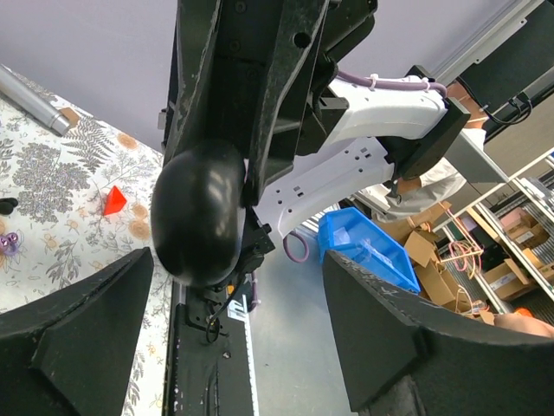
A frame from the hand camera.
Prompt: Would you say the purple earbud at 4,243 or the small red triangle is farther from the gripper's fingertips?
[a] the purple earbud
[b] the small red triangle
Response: b

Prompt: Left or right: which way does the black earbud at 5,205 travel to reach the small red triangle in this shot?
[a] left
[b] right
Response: b

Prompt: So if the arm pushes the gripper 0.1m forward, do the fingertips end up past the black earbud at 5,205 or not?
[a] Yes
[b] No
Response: b

